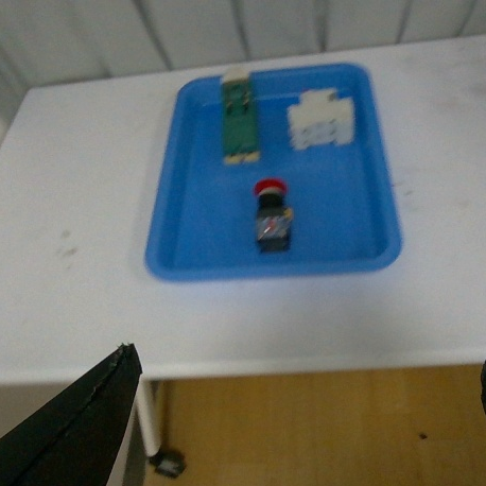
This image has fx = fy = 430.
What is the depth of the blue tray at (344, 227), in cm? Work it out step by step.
Physical size ≈ 25.3 cm
Edge pixels: (160, 181), (385, 164)
Size in pixels = √((385 − 160)² + (181 − 164)²) = 226 px
Distance from the camera = focal length × physical size / size in pixels = 430 × 25.3 / 226 = 48.1 cm
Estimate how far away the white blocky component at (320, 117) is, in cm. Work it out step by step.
Physical size ≈ 7.7 cm
Edge pixels: (289, 121), (353, 114)
Size in pixels = √((353 − 289)² + (121 − 114)²) = 64 px
Distance from the camera = focal length × physical size / size in pixels = 430 × 7.7 / 64 = 51.7 cm
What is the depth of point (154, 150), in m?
0.57
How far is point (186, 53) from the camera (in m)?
0.64
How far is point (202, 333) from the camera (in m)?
0.42
